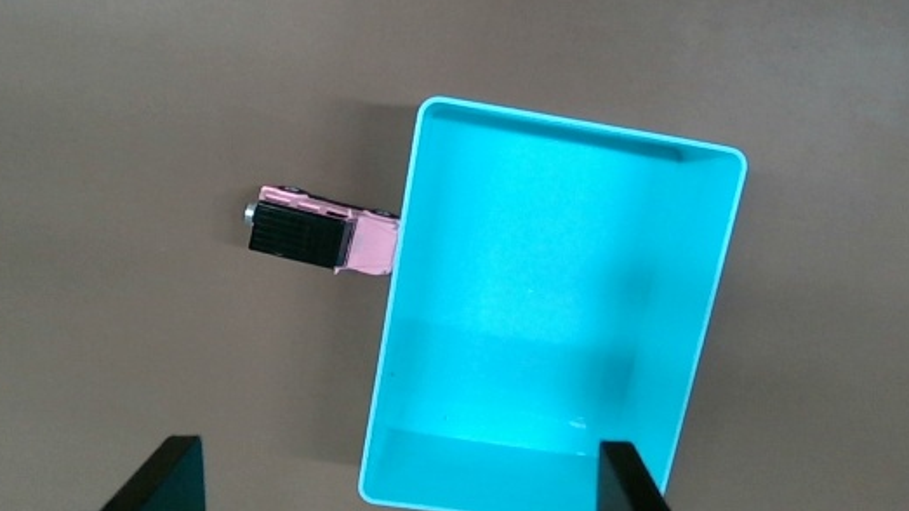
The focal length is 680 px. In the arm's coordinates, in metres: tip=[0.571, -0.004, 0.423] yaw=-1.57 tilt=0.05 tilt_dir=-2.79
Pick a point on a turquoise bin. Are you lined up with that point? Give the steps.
Turquoise bin: at (560, 252)
Where the gripper would land: (424, 197)
Error right in the picture ≈ 0.119 m
Error up in the picture ≈ -0.052 m
Picture right, in the arm's axes = (cos(yaw), sin(yaw)) = (cos(-1.57), sin(-1.57)) = (0.001, -1.000)
Picture up, in the arm's axes = (-sin(yaw), cos(yaw)) = (1.000, 0.001)
Move = error right × picture right + error up × picture up = 0.119 × (0.001, -1.000) + (-0.052) × (1.000, 0.001) = (-0.052, -0.119) m
Goal = tip + move = (0.571, -0.004) + (-0.052, -0.119) = (0.519, -0.123) m
Distance to move = √((-0.052)² + (-0.119)²) = 0.130 m
Lined up (within 0.02 m)? 0.130 ≥ 0.02, so no
